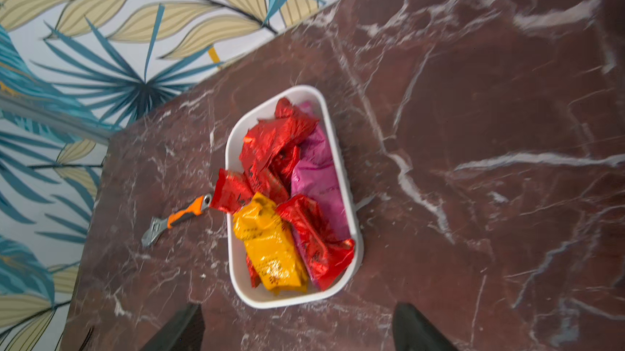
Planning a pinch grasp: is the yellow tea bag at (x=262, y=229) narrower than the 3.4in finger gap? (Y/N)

Y

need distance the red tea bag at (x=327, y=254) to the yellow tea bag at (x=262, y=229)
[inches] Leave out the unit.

3.1

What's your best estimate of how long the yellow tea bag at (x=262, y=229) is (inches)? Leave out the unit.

4.0

